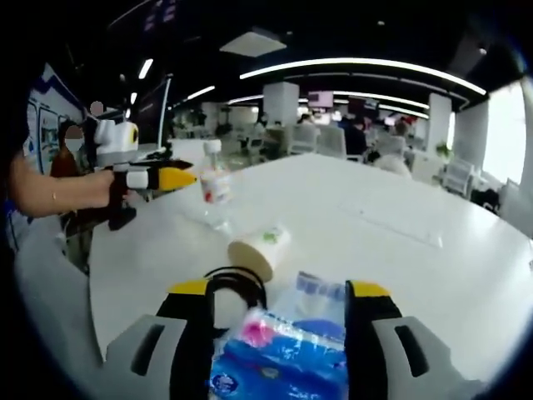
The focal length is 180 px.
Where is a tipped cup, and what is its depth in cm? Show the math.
Pixel: (260, 243)
Edge pixels: (241, 236), (281, 258)
Apparent size = √((281 − 241)² + (258 − 236)²) = 46 px
True size ≈ 6.1 cm
Distance = focal length × true size ÷ apparent size = 180 × 6.1 ÷ 46 = 23.9 cm
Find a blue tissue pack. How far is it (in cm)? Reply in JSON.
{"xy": [279, 354], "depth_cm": 11.4}
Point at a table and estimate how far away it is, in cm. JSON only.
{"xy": [400, 250], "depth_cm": 28.1}
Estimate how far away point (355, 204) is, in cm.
45.5
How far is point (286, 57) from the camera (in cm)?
329.5
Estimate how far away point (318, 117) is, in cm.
320.2
